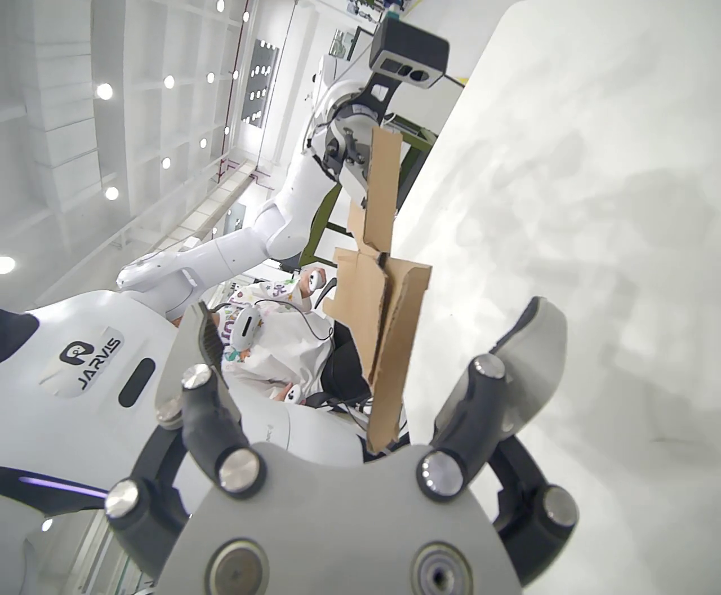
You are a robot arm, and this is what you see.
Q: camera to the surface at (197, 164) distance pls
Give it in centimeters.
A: Approximately 554.0 cm
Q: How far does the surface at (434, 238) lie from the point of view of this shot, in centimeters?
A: Approximately 51.4 cm
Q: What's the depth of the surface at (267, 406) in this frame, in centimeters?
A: Approximately 48.6 cm
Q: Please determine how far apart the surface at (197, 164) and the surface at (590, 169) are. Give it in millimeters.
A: Approximately 6845 mm
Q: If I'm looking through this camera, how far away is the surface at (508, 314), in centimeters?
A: Approximately 30.2 cm
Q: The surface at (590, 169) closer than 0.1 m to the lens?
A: No
